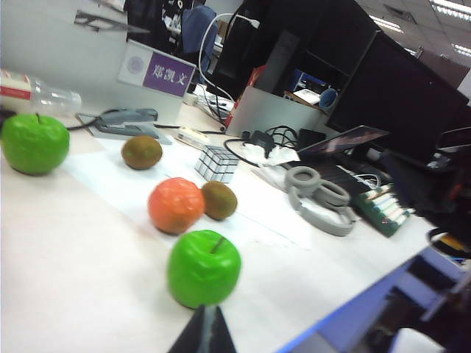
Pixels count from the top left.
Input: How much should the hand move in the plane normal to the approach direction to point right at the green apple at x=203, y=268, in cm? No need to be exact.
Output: Left: 3 centimetres and down: 16 centimetres
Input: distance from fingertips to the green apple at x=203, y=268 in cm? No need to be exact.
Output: About 25 centimetres
